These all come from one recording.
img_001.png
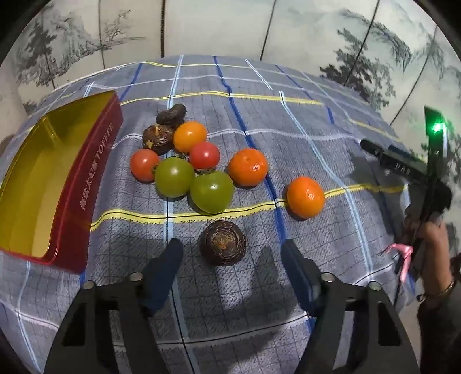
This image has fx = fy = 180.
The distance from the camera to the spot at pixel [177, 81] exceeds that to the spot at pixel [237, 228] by 16.9 cm.
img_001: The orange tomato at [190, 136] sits 17.4 cm from the camera.
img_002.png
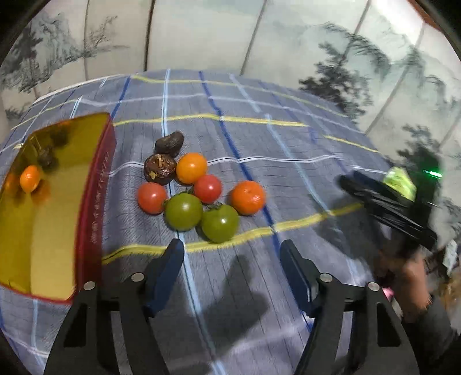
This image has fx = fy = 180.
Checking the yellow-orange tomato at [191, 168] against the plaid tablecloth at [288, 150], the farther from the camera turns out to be the plaid tablecloth.
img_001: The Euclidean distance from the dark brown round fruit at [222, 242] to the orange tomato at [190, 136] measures 11.4 cm.
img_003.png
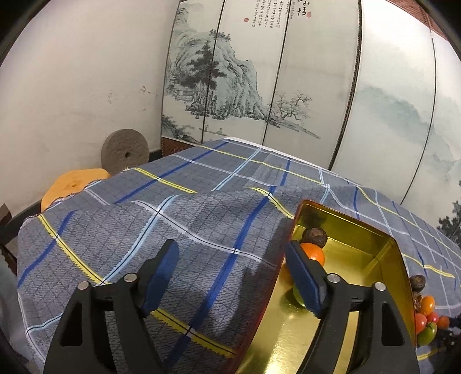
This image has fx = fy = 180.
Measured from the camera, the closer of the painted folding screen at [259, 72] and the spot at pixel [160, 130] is the painted folding screen at [259, 72].
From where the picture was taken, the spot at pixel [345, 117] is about 66.2 cm away.
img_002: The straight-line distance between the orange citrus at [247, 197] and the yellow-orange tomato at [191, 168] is 6.8 cm.
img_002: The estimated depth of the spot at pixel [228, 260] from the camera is 16.6 cm.
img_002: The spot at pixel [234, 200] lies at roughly 18.8 cm from the camera.
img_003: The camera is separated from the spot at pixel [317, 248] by 17.1 cm.
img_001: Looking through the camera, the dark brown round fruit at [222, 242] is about 12.3 cm away.
